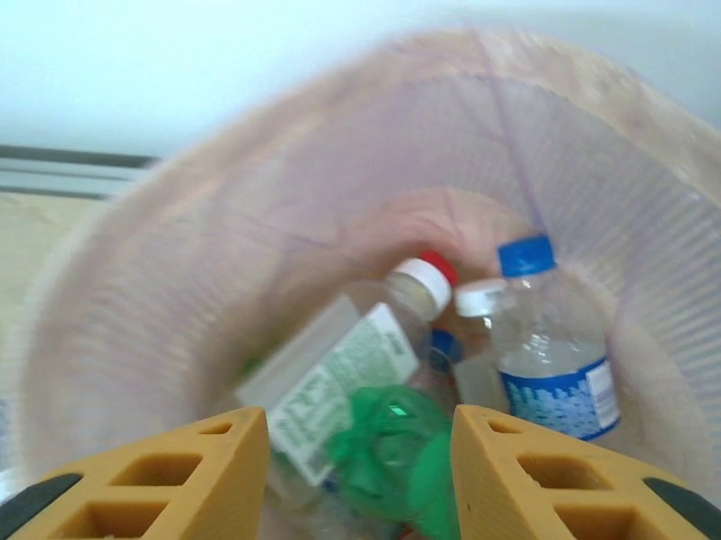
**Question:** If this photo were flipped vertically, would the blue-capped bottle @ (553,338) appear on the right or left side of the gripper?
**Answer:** right

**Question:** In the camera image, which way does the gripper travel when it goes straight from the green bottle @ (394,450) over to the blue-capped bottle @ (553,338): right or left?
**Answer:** right

